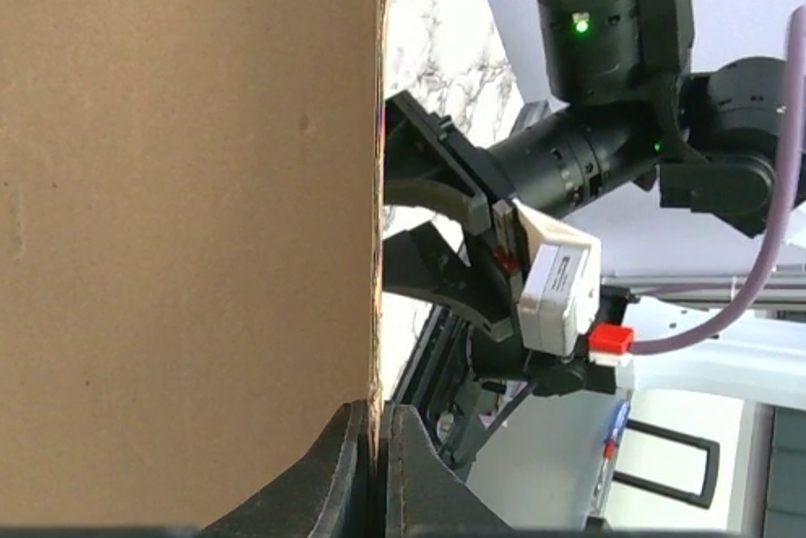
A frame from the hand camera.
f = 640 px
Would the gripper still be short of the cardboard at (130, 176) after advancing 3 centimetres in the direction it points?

yes

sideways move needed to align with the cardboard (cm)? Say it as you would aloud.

seven centimetres left

